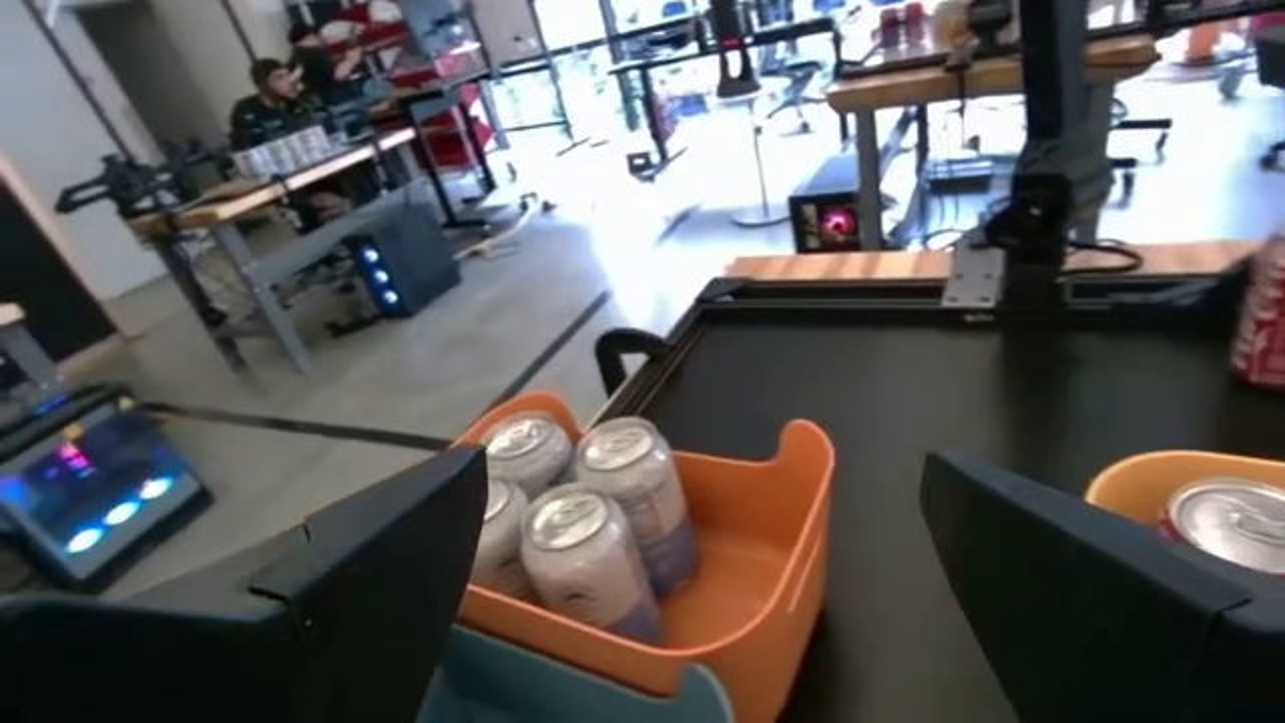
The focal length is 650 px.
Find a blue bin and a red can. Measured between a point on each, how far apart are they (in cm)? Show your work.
Blue bin: pixel (502, 683), depth ≈ 42.1 cm
Red can: pixel (1251, 362), depth ≈ 51.0 cm
Difference across the image ≈ 61.0 cm
Depth difference = 51.0 - 42.1 = 8.9 cm
Total distance = √(difference across the image² + depth difference²) = √(61.0² + 8.9²) = 61.6 cm
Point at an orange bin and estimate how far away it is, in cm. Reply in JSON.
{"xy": [751, 583], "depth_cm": 47.5}
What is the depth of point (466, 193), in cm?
487.0
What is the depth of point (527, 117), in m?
5.059
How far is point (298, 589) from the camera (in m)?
0.060
